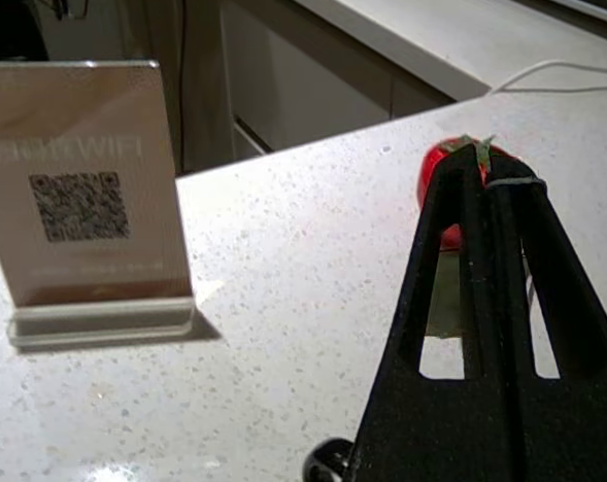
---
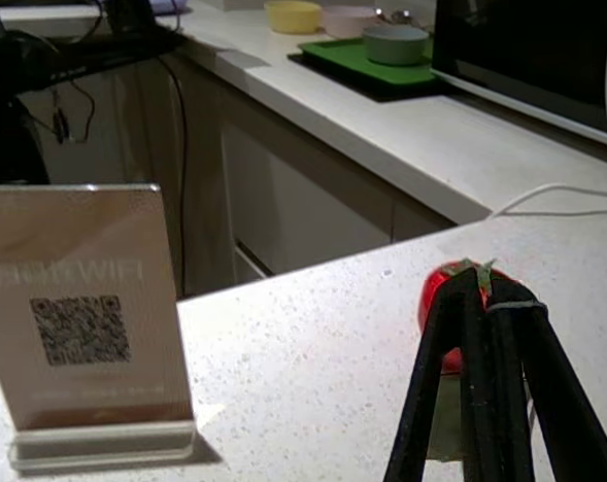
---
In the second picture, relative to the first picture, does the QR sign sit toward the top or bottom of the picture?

Bottom.

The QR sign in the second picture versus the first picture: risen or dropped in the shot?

Dropped.

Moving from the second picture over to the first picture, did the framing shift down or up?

Down.

